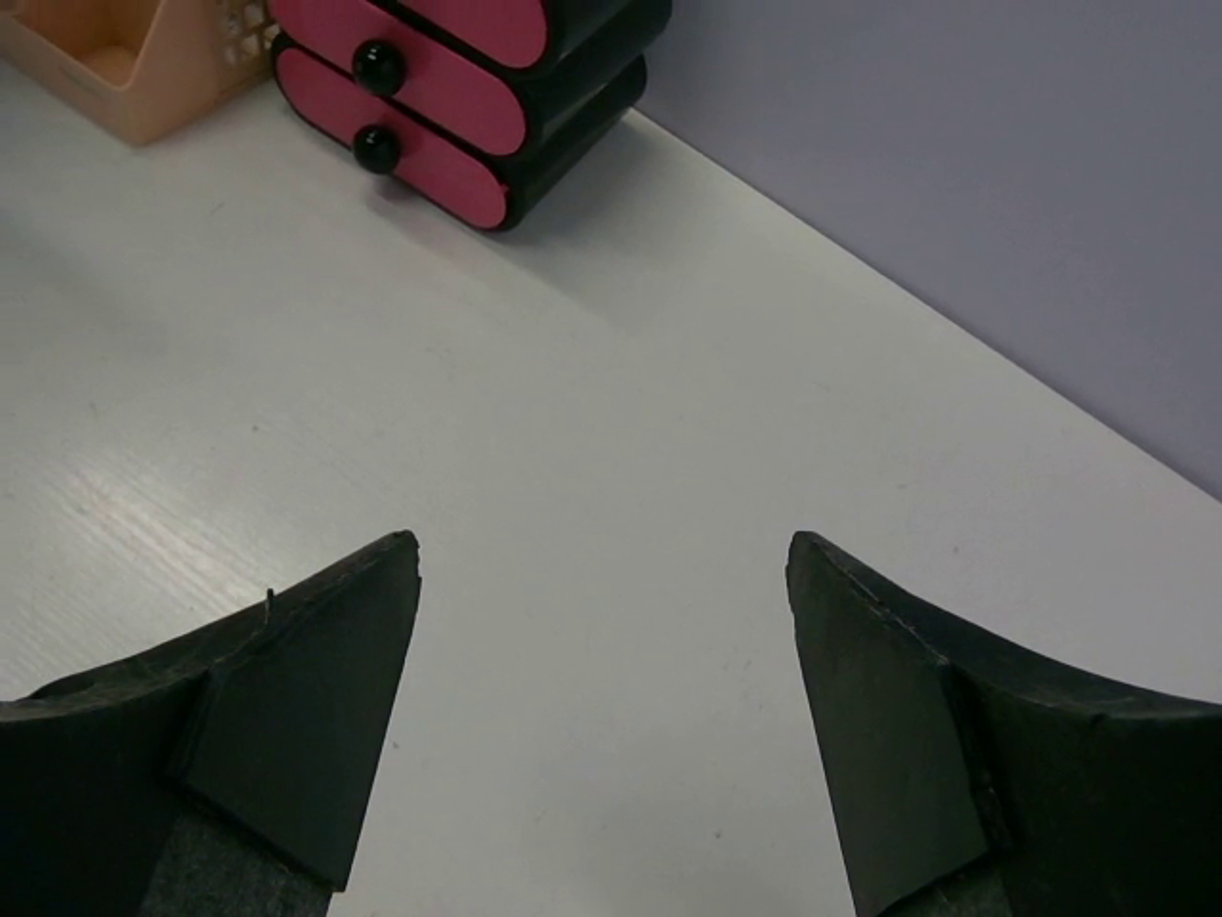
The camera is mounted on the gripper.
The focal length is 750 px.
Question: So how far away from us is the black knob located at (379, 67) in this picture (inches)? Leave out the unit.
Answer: 16.5

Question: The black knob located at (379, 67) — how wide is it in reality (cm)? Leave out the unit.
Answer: 2.9

